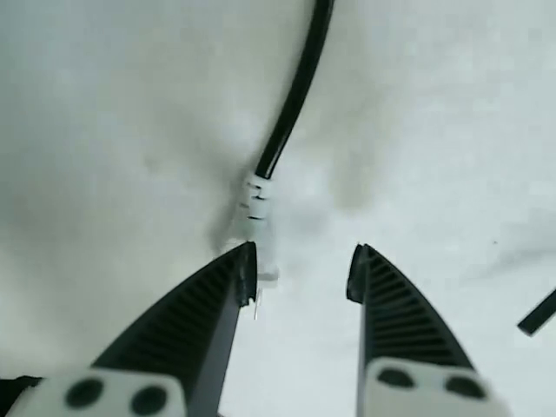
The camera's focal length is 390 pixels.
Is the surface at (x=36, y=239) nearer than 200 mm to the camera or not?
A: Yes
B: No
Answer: A
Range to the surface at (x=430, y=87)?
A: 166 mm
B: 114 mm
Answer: B
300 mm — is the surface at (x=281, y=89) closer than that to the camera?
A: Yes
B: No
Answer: A
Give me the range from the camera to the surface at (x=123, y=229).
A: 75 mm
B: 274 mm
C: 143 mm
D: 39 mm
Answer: C
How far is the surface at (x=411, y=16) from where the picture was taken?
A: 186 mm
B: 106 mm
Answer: B
